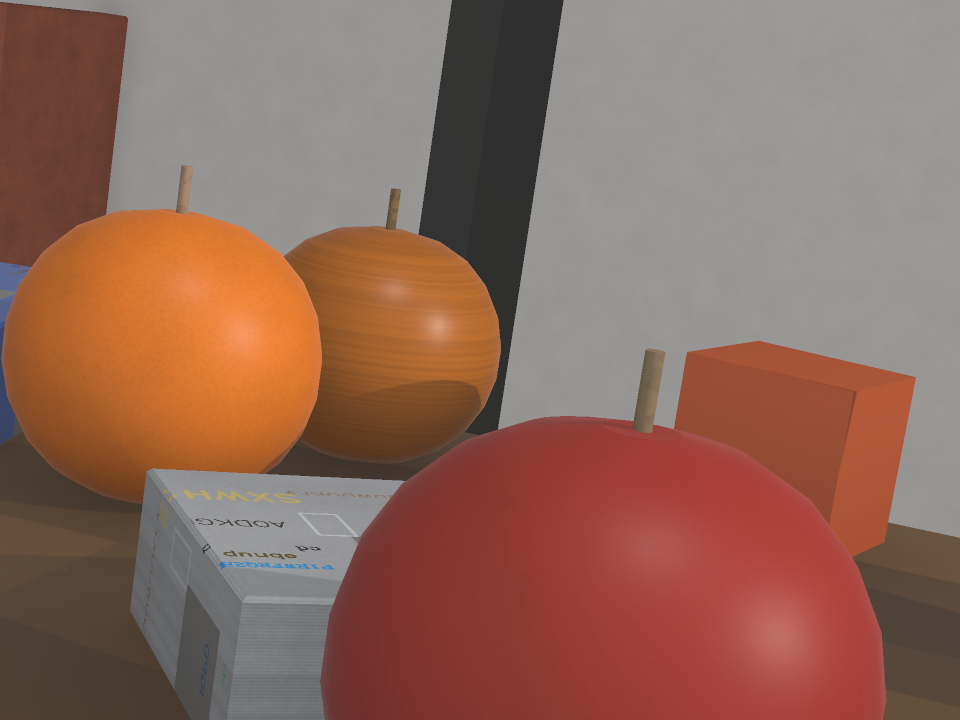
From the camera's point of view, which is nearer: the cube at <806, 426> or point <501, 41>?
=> The cube at <806, 426>.
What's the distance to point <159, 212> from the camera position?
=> ~15.7 inches.
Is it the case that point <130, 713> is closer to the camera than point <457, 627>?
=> No.
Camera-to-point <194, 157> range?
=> ~128.0 inches.
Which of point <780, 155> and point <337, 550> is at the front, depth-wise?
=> Point <337, 550>.
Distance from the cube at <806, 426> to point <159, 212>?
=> ~6.1 inches.
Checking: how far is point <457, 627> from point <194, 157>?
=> ~122.2 inches.
